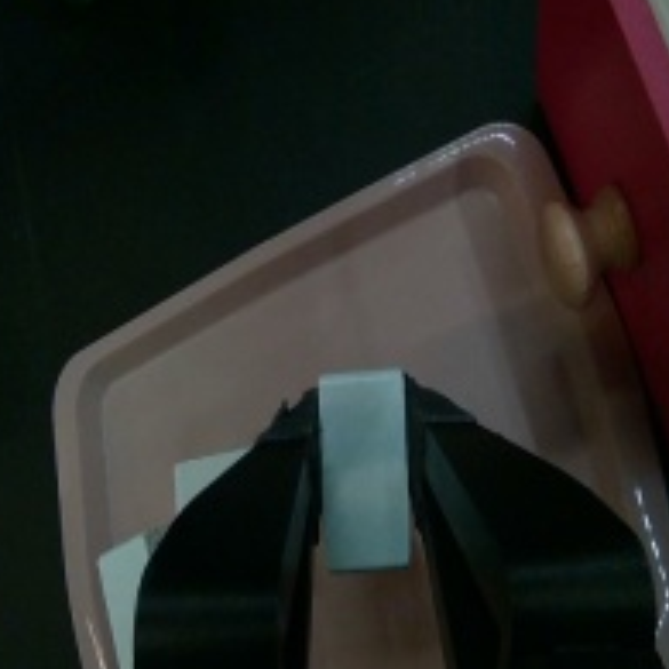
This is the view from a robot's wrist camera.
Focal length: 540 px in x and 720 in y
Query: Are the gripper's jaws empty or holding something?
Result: Holding something
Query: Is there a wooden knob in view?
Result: Yes, there is a wooden knob on the right side.
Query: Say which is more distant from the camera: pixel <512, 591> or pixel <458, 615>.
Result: pixel <458, 615>
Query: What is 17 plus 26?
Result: 43
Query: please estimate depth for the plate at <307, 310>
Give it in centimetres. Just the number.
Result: 20.9
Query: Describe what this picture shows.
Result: A dark gripper holds a pale rectangular block above a pinkish tray with other pale pieces in it, beside a red surface with a round wooden knob.
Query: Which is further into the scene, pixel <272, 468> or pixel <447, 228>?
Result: pixel <447, 228>
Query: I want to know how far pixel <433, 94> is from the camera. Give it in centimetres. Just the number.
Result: 20.9
